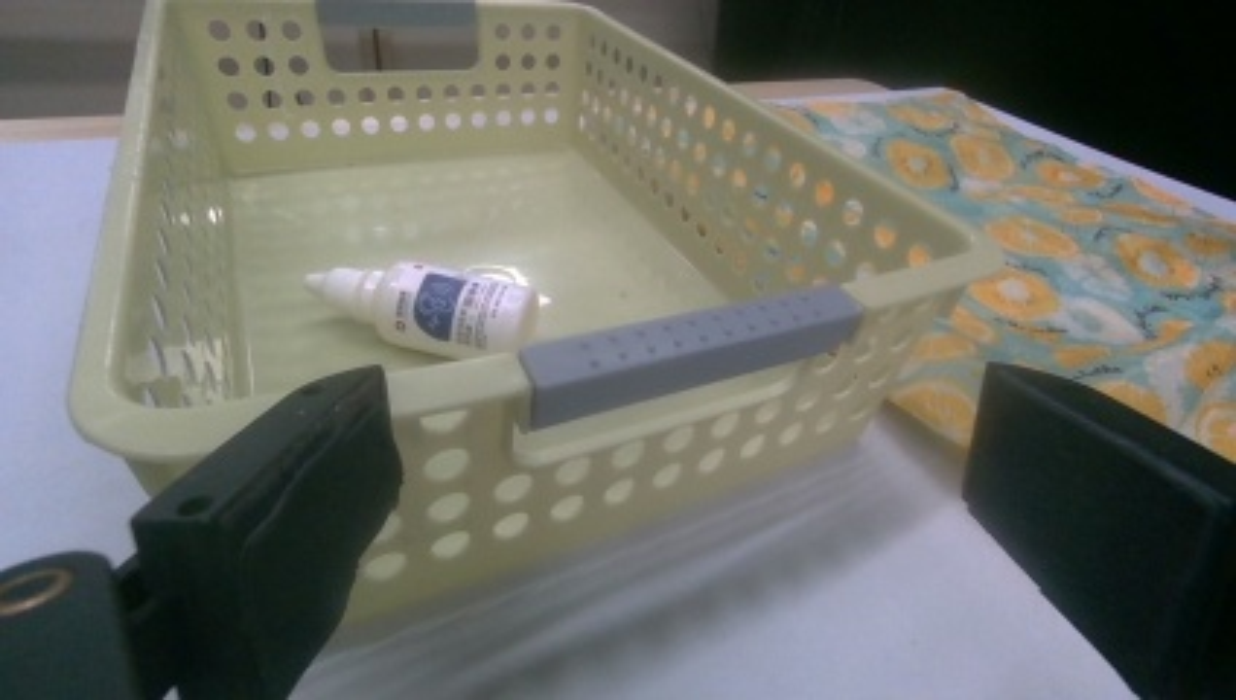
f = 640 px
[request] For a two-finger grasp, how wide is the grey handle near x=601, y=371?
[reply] about 0.014 m
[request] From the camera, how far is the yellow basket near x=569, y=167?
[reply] about 0.373 m
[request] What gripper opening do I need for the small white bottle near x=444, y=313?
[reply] about 0.029 m
